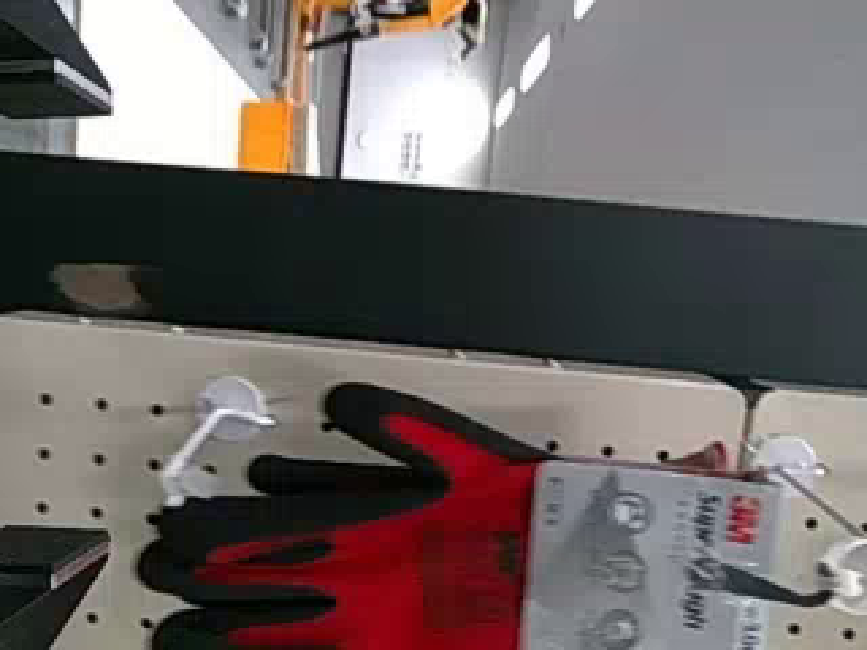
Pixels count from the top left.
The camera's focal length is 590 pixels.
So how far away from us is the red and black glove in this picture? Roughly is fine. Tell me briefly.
Looks like 0.22 m.
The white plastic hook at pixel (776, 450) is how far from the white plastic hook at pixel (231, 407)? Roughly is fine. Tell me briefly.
Somewhere around 0.28 m.
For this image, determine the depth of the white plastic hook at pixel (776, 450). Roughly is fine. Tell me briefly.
Close to 0.30 m.
